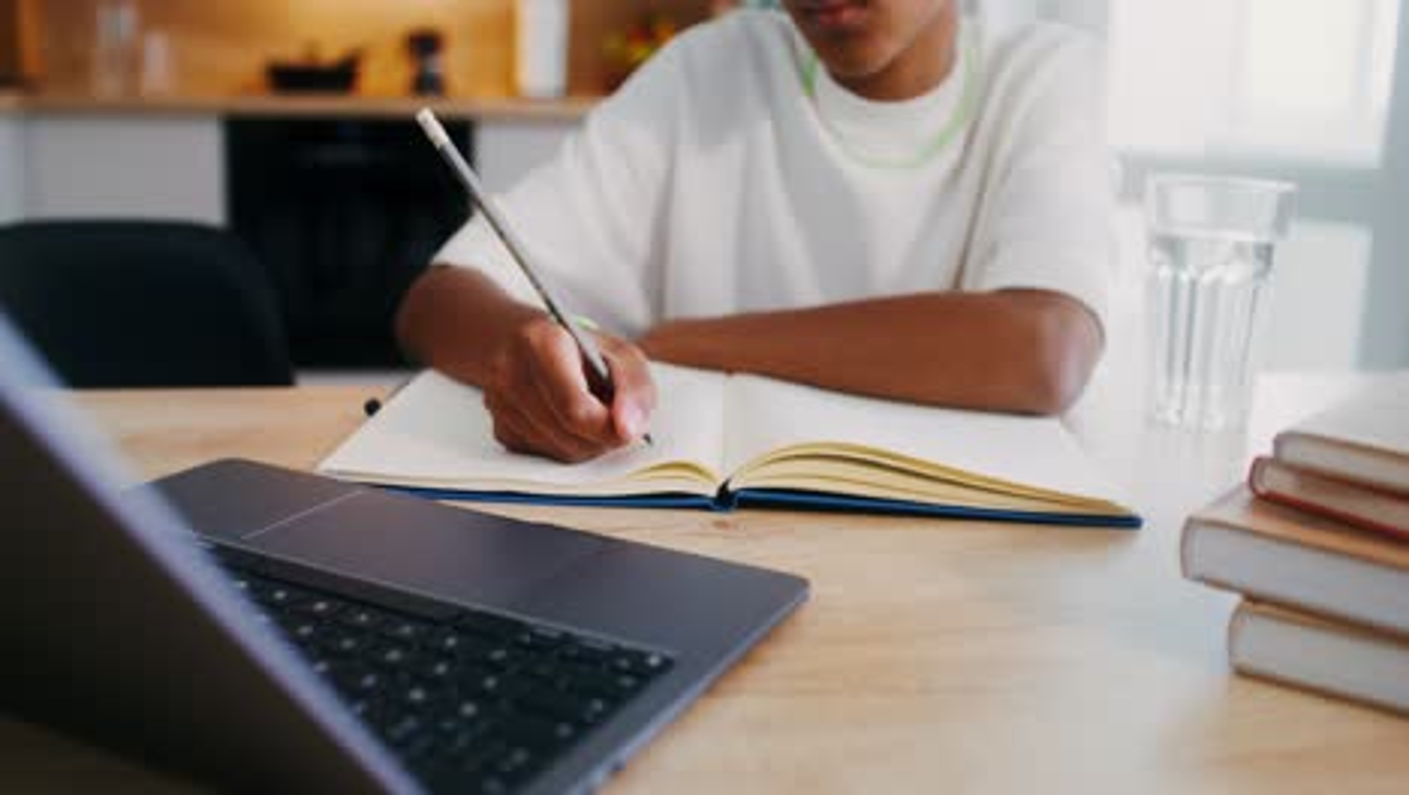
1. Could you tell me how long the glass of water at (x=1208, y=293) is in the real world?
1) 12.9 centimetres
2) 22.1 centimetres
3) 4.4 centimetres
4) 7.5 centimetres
1)
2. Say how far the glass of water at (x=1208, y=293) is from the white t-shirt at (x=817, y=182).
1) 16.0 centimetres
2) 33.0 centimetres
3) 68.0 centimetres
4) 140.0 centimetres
2)
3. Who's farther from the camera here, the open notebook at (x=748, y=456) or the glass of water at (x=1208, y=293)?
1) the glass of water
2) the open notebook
1)
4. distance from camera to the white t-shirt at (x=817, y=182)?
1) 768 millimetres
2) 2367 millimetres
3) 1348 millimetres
3)
